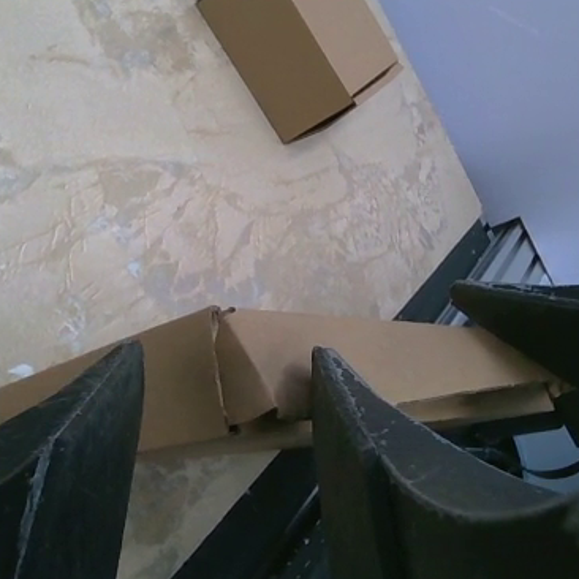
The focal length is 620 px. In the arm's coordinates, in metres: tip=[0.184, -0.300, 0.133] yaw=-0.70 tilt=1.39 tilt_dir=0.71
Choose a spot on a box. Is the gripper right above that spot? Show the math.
Box: at (228, 372)
Going straight down, the gripper lands at: (205, 368)
Gap right in the image ≈ 0.004 m
Gap up in the image ≈ 0.000 m
Image right, in the arm's axes = (cos(yaw), sin(yaw)) = (cos(-0.70), sin(-0.70)) = (0.765, -0.644)
Image up, in the arm's axes = (-sin(yaw), cos(yaw)) = (0.644, 0.765)
Move = gap right * image right + gap up * image up = 0.004 * (0.765, -0.644) + 0.000 * (0.644, 0.765) = (0.003, -0.003) m
New position = tip + move = (0.184, -0.300) + (0.003, -0.003) = (0.187, -0.303) m
Length of the move = sqrt(0.003^2 + (-0.003)^2) = 0.004 m
Lined up (within 0.02 m)? 0.004 < 0.02, so yes
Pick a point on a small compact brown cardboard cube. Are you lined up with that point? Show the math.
Small compact brown cardboard cube: at (288, 16)
Going straight down, the gripper lands at: (205, 368)
Gap right in the image ≈ 0.102 m
Gap up in the image ≈ 0.260 m
Image right, in the arm's axes = (cos(yaw), sin(yaw)) = (cos(-0.70), sin(-0.70)) = (0.765, -0.644)
Image up, in the arm's axes = (-sin(yaw), cos(yaw)) = (0.644, 0.765)
Move = gap right * image right + gap up * image up = 0.102 * (0.765, -0.644) + 0.260 * (0.644, 0.765) = (0.245, 0.133) m
New position = tip + move = (0.184, -0.300) + (0.245, 0.133) = (0.429, -0.167) m
Length of the move = sqrt(0.245^2 + 0.133^2) = 0.279 m
Lined up (within 0.02 m)? 0.279 >= 0.02, so no
